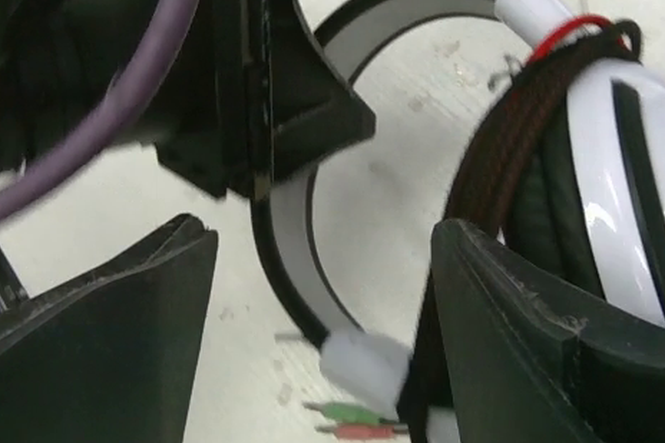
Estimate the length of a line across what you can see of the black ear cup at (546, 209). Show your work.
Real size: about 1.9 cm
Edge pixels: (509, 217), (581, 203)
Apparent size = sqrt((581 - 509)^2 + (217 - 203)^2) = 73 px
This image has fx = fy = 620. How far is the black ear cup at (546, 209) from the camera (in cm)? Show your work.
Distance = focal length * real size / apparent size = 620 * 1.9 / 73 = 16.1 cm
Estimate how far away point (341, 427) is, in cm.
35.1
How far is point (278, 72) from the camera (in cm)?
23.7
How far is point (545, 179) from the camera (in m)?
0.17
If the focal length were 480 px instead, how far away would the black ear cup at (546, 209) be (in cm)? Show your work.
Distance = focal length * real size / apparent size = 480 * 1.9 / 73 = 12.5 cm
